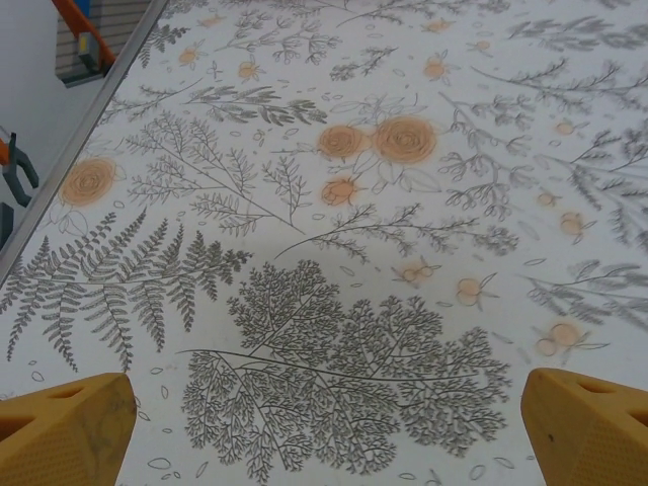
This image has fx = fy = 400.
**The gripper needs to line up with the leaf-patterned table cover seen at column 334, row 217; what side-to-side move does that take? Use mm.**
right 5 mm

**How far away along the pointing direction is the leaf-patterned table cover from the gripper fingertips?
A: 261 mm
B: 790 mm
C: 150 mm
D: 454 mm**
C

